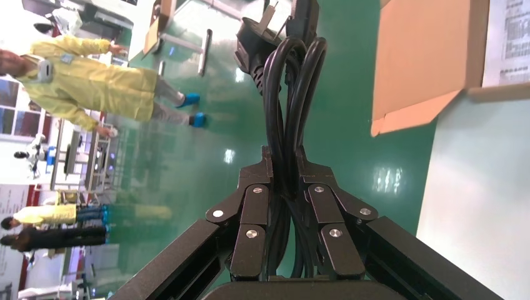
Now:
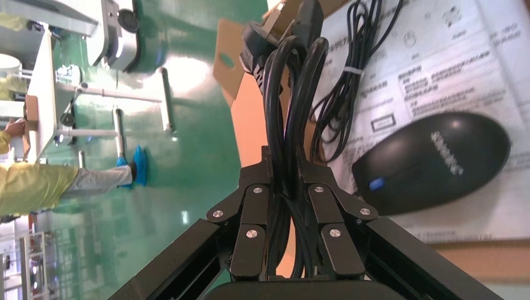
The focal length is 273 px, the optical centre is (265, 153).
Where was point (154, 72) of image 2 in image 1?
out of view
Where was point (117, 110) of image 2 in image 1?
[209, 30]
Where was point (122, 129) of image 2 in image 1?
[208, 48]
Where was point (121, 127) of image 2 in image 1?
[207, 46]
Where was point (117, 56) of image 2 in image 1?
out of view
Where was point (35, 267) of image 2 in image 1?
[99, 152]
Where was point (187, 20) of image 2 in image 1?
out of view
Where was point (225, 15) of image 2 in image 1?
out of view
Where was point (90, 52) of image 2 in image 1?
out of view
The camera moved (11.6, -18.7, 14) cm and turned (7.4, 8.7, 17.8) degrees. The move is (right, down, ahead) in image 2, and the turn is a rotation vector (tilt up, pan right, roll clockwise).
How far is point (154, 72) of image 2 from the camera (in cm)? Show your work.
Same point in image 1: out of view, so can't triangulate
Estimated depth ≈ 208.2 cm
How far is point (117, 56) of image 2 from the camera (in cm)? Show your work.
Same point in image 1: out of view, so can't triangulate
Estimated depth ≈ 218.5 cm
